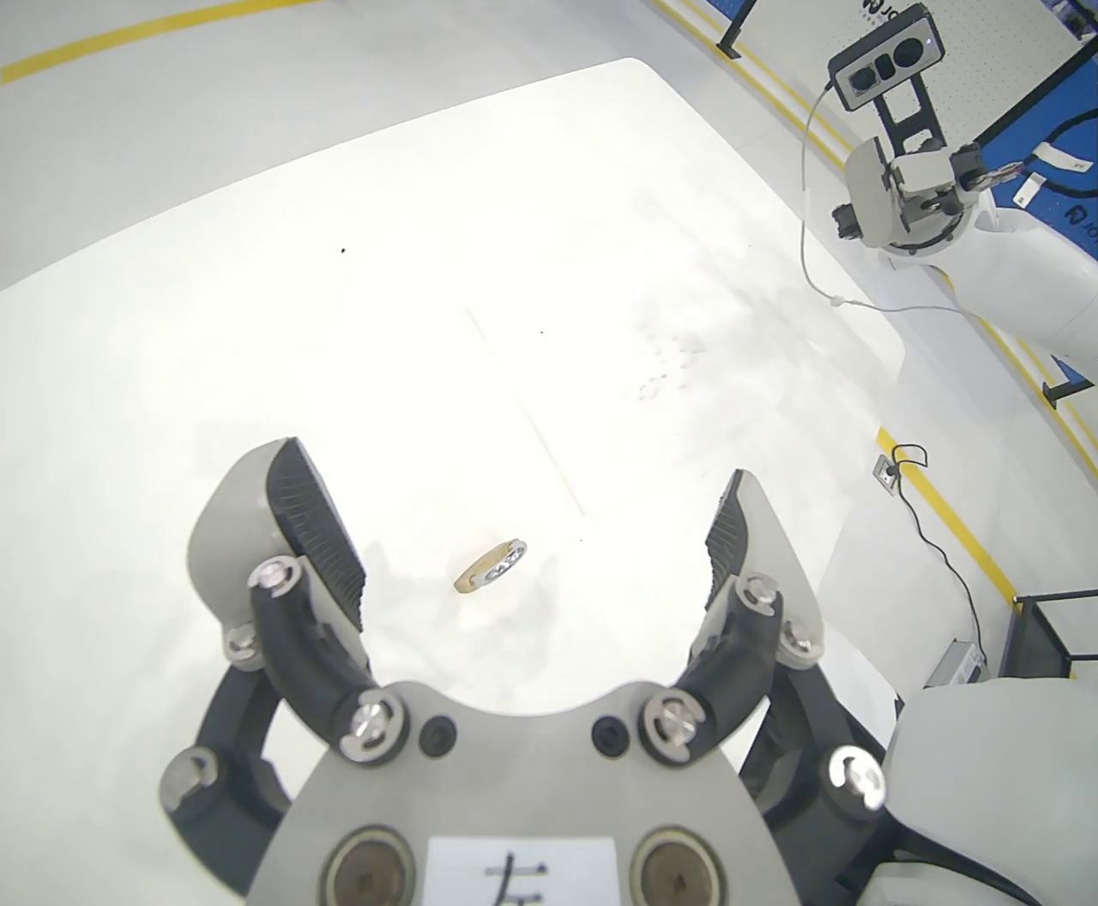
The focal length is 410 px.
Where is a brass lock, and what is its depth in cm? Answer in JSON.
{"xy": [489, 566], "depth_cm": 27.6}
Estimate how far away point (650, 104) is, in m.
0.537
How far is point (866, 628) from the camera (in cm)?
127.7
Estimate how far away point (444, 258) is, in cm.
34.3
